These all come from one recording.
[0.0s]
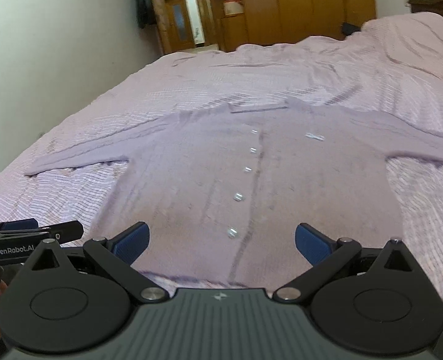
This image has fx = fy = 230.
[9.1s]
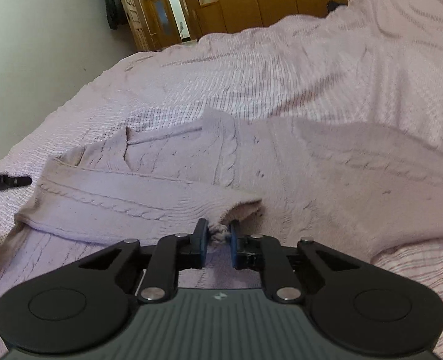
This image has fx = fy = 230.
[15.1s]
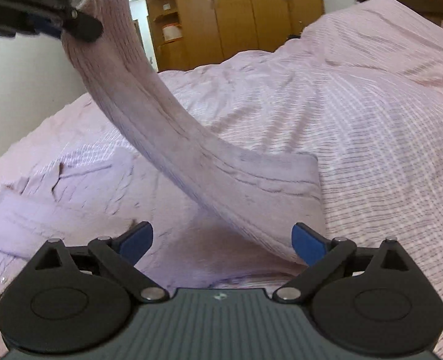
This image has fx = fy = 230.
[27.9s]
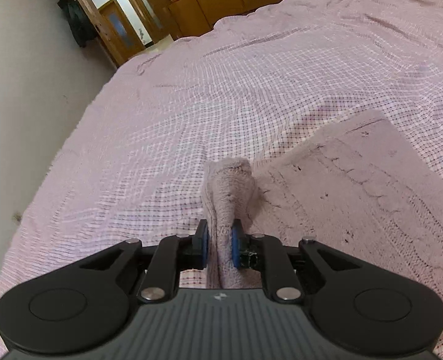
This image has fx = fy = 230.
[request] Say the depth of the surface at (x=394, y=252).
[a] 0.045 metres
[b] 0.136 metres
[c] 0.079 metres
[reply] b
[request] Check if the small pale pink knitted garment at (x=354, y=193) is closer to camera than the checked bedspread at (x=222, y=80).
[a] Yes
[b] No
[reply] a
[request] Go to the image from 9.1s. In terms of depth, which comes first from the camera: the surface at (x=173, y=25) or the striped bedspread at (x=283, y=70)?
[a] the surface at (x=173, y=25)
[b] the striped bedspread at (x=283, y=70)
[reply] b
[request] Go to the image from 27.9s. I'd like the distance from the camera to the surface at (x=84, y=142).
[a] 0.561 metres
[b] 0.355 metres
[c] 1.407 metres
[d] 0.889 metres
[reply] a
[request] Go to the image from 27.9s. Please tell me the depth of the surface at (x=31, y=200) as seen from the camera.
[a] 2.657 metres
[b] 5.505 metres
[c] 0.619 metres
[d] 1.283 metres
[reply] d
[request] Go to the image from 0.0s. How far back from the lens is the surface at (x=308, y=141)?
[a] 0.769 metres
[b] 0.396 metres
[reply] b
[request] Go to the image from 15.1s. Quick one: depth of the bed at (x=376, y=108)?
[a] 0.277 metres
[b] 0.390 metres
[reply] a
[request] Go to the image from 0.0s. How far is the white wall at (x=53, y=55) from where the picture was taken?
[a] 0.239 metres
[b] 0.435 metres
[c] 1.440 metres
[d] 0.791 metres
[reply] c
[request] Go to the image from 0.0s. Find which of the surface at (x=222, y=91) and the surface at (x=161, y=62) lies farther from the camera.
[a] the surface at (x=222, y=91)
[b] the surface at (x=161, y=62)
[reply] b
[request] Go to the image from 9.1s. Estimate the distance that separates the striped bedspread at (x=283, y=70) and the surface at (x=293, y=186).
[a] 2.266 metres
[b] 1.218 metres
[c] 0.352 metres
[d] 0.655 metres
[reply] c
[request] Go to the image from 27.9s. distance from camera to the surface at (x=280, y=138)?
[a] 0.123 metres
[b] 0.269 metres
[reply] b
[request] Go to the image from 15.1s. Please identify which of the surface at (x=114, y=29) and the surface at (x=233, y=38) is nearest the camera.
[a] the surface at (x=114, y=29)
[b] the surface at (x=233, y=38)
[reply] a
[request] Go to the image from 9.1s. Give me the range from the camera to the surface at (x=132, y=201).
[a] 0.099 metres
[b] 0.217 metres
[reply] b
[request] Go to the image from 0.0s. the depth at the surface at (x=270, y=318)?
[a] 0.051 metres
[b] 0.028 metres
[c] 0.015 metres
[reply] a
